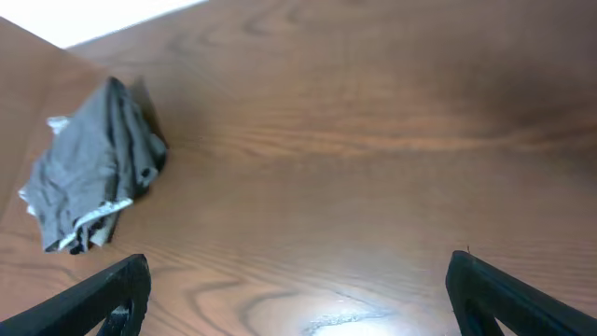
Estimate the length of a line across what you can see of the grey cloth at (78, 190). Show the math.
Physical span ≈ 29.4 cm
Edge pixels: (42, 237), (140, 113)
Span in the image = √((140 − 42)² + (237 − 113)²) = 158 px
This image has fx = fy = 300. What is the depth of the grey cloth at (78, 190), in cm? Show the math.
Distance = focal length × physical span ÷ span in the image = 300 × 29.4 ÷ 158 = 55.8 cm
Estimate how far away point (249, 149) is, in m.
0.472
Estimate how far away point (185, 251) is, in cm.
48.0
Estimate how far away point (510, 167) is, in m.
0.310
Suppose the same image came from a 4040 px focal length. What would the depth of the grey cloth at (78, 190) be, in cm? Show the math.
Distance = focal length × physical span ÷ span in the image = 4040 × 29.4 ÷ 158 = 751.7 cm
